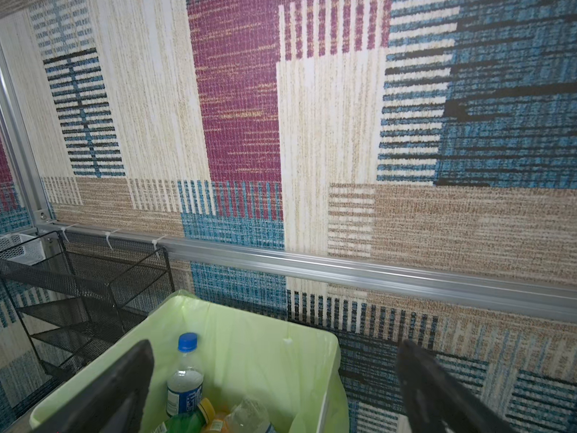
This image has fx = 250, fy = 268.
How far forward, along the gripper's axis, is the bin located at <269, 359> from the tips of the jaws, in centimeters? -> Close to 19.0 centimeters.
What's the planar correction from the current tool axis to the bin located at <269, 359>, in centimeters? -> To line the gripper up with the bin located at <269, 359> in its own frame, it should move 0.8 centimeters to the left and 26.8 centimeters down.
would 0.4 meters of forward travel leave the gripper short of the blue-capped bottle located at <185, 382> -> No
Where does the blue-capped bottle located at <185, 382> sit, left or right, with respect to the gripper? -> My answer: left.
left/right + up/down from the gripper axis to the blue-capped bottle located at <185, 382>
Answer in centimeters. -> Go 14.4 centimeters to the left and 31.7 centimeters down.
